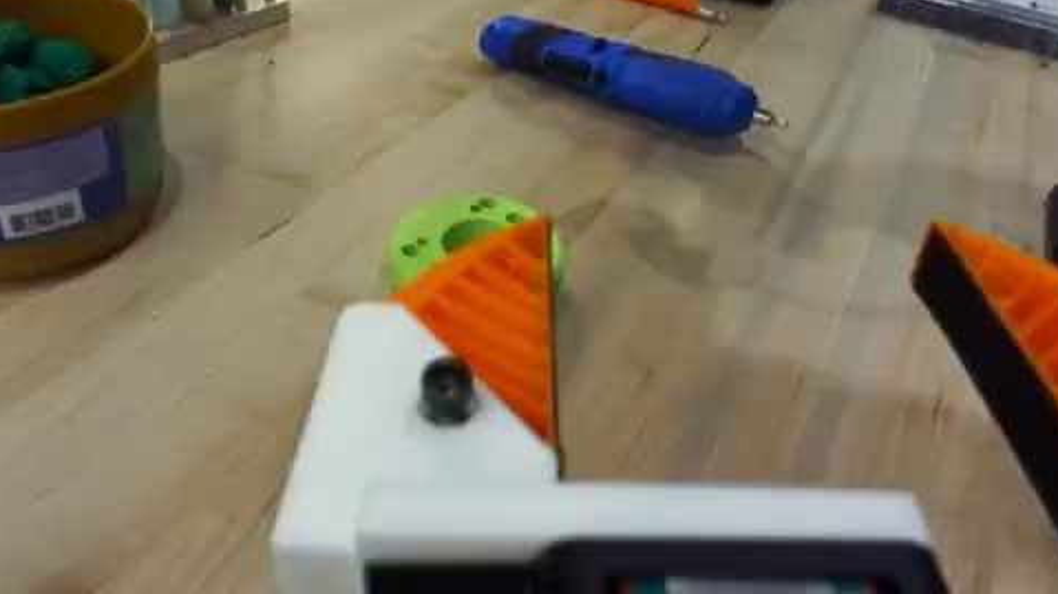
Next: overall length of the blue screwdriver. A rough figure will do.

close to 225 mm

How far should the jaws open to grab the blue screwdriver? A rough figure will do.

The blue screwdriver: about 44 mm.

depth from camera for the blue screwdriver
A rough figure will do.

That's 540 mm.

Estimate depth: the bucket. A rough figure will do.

339 mm from the camera.

